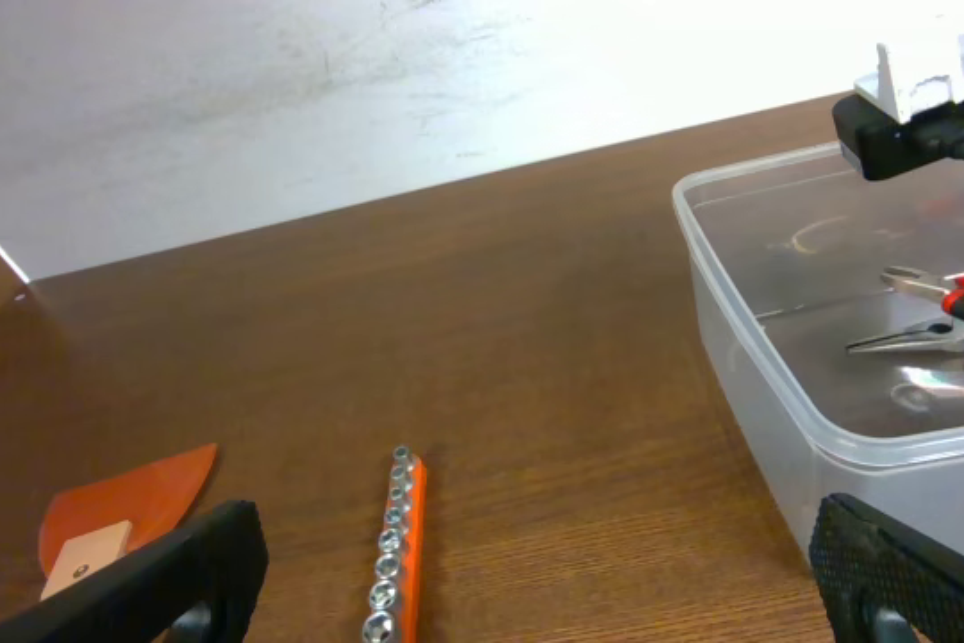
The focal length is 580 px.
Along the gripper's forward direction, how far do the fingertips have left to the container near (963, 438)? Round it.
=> 0.06 meters
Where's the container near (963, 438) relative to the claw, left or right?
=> Right
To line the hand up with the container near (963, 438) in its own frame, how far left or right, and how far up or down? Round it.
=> Right 0.12 meters; down 0.03 meters
